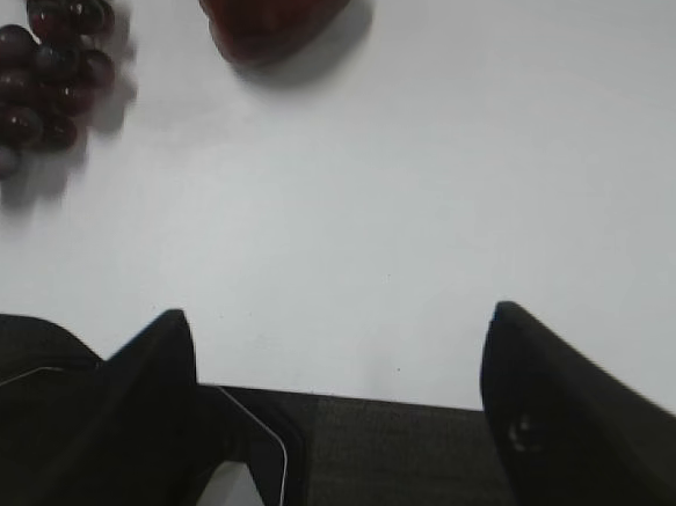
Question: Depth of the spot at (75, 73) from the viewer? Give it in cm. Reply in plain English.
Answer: The camera is separated from the spot at (75, 73) by 26.6 centimeters.

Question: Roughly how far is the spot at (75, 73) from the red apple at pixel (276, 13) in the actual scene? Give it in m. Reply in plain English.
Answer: The distance from the spot at (75, 73) to the red apple at pixel (276, 13) is 0.099 meters.

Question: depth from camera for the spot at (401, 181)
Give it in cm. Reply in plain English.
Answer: The distance from the camera to the spot at (401, 181) is 29.3 centimeters.

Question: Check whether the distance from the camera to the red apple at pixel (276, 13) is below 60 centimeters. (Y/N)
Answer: Y

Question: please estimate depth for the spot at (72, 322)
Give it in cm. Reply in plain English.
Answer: The distance between the lens and the spot at (72, 322) is 28.6 centimeters.

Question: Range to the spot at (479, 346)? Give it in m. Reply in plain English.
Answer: Measured from the camera, the spot at (479, 346) is 0.282 meters away.

